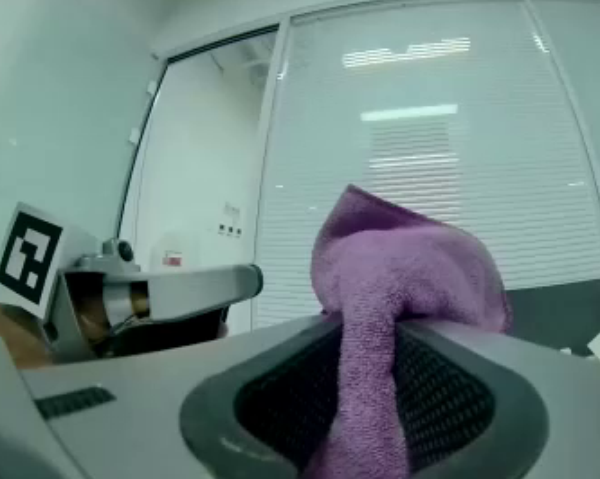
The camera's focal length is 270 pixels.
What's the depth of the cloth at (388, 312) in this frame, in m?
0.101 meters
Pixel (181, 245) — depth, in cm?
187.2 centimeters
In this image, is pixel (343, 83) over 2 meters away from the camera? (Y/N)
N
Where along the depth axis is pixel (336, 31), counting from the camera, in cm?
109.8 centimeters
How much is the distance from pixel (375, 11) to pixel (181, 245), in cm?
185.7 centimeters
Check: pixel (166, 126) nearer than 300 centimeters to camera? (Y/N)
Y
